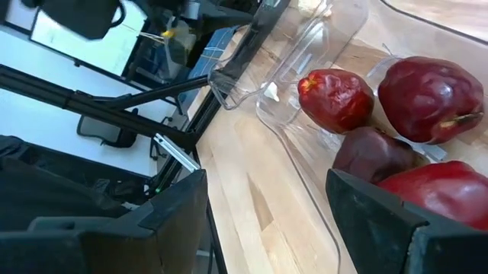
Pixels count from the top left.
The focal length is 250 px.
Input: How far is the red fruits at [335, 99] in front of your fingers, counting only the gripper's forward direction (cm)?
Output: 16.2 cm
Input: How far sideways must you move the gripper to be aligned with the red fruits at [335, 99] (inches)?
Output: right 3.1 in
